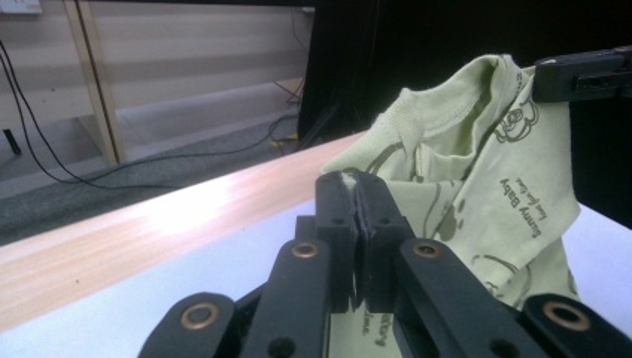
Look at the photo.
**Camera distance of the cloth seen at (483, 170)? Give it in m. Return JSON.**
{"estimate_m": 0.18}

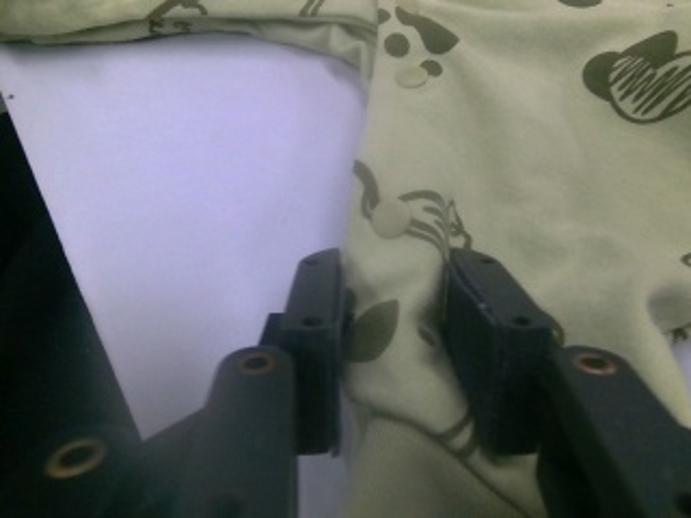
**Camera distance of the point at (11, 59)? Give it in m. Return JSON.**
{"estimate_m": 0.16}

